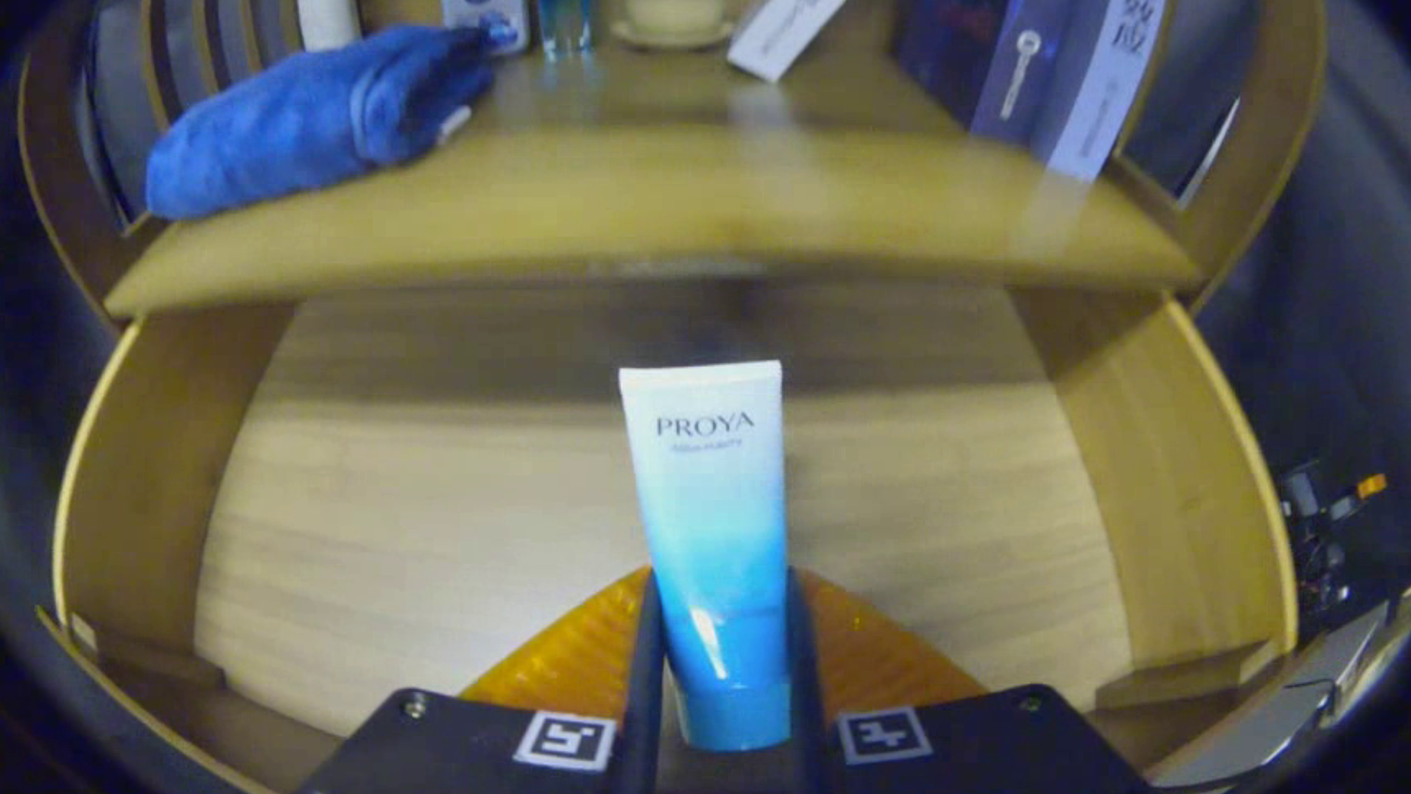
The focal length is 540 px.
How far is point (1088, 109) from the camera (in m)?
0.18
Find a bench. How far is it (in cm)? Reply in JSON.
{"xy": [649, 199], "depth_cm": 17.4}
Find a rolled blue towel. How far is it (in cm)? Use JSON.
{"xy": [312, 122], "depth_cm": 13.9}
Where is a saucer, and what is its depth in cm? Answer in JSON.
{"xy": [674, 41], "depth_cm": 28.0}
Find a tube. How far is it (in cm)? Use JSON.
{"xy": [707, 505], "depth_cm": 12.1}
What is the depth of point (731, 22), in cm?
29.9
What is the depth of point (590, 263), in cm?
15.6
